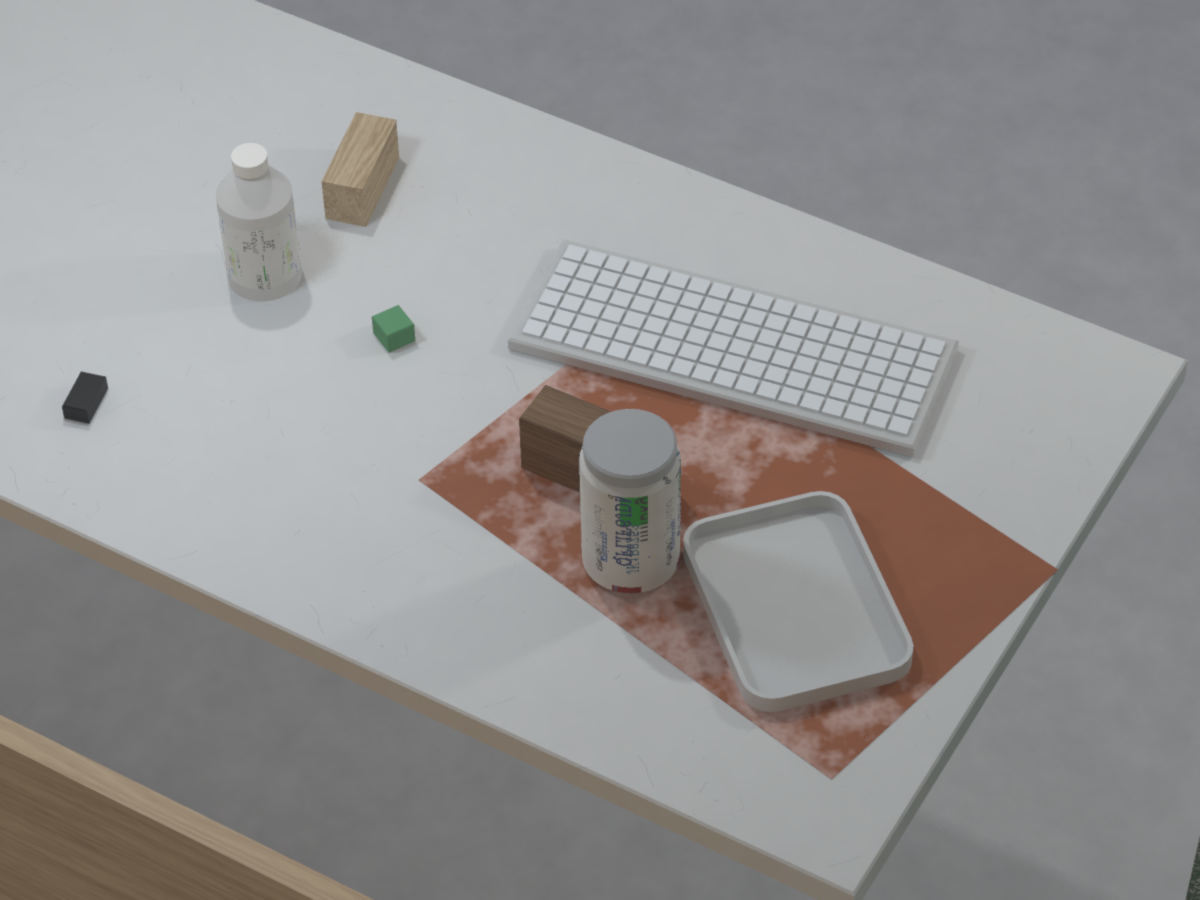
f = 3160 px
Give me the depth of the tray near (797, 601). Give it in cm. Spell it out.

Two hundred forty-nine centimetres.

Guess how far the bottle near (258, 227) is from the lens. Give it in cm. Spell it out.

Two hundred sixty-six centimetres.

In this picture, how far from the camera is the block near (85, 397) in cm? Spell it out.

Two hundred sixty-three centimetres.

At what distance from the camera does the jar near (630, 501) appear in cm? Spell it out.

Two hundred forty-one centimetres.

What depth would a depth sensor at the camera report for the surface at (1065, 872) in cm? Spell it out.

Three hundred twenty-six centimetres.

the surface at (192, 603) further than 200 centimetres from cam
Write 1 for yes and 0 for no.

1

